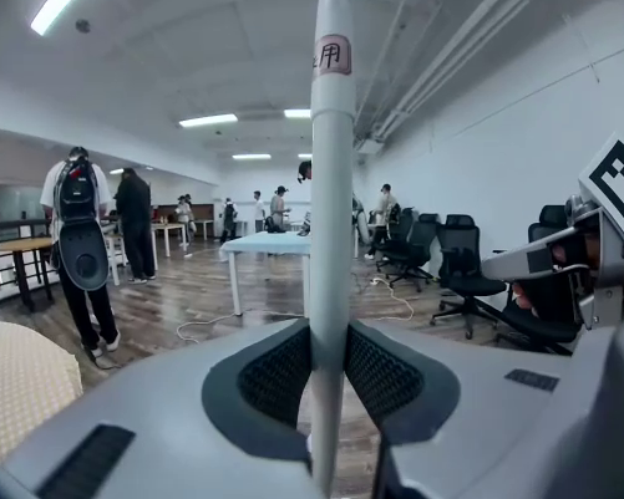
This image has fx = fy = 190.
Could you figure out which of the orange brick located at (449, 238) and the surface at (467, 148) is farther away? I'd need a view that shows the orange brick, and this one doesn't.
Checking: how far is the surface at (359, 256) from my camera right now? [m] It's 4.28 m away.
